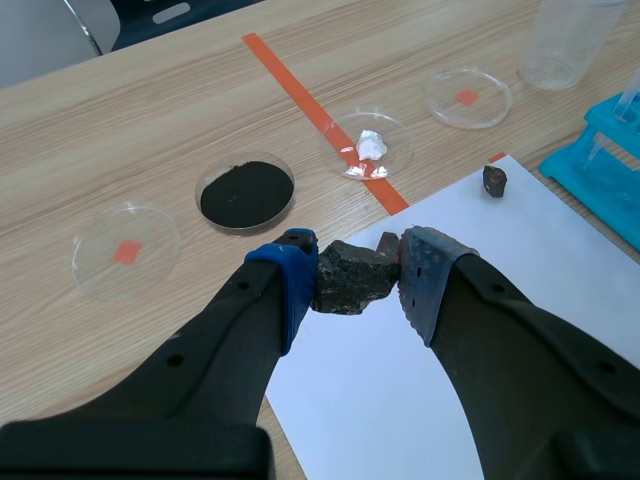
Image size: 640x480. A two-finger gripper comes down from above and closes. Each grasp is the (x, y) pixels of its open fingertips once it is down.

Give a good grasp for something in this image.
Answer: [[467, 176], [514, 195]]

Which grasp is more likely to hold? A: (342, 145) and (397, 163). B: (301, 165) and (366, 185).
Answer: A

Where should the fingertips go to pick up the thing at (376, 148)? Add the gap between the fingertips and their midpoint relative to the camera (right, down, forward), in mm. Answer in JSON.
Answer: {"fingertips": [[344, 149], [397, 153]], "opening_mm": 50, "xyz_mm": [45, -91, 373]}

